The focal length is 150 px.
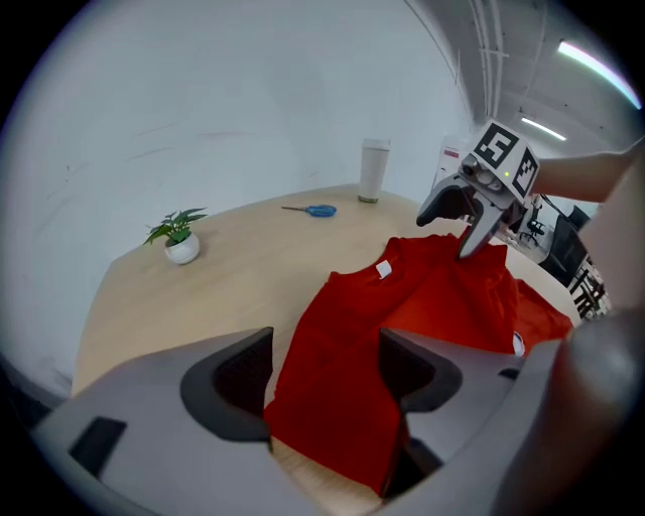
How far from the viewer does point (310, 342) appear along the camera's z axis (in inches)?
4.85

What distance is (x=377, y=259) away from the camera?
243mm

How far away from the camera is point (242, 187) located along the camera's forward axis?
402mm

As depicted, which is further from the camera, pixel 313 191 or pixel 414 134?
pixel 414 134

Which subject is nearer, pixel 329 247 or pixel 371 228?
pixel 329 247

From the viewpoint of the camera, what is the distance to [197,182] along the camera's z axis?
309 millimetres

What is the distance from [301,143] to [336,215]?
30.7cm

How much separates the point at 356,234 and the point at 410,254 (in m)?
0.117

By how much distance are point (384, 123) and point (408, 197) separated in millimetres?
779

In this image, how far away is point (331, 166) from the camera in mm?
572

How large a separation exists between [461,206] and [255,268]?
34.8 cm

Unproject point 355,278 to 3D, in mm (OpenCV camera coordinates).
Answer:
(37, 28, 187)

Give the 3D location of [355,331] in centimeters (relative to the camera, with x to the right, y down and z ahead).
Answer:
(2.7, 6.9, 13.2)

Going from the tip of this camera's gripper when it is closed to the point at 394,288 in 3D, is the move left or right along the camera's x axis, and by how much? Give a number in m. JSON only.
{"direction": "right", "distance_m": 0.075}

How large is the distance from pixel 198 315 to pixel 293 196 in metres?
0.451

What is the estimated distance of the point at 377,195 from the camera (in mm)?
463

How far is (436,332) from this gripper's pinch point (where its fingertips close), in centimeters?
11.6

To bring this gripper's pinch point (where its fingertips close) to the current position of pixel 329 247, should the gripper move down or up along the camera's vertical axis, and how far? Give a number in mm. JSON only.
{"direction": "up", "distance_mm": 70}

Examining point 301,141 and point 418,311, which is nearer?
point 418,311

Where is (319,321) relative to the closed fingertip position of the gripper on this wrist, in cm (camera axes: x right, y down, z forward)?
(-1.4, 0.9, 2.8)

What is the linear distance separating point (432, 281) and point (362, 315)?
4.62 inches

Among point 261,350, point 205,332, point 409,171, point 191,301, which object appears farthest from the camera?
point 409,171

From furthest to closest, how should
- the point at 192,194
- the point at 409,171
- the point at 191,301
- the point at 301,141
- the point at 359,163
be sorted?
the point at 409,171 → the point at 359,163 → the point at 301,141 → the point at 192,194 → the point at 191,301

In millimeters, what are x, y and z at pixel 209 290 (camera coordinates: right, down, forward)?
(-160, 47, 177)

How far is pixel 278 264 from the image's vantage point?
0.226 m

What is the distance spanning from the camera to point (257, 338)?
0.219 ft

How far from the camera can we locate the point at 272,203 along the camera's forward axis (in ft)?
1.452
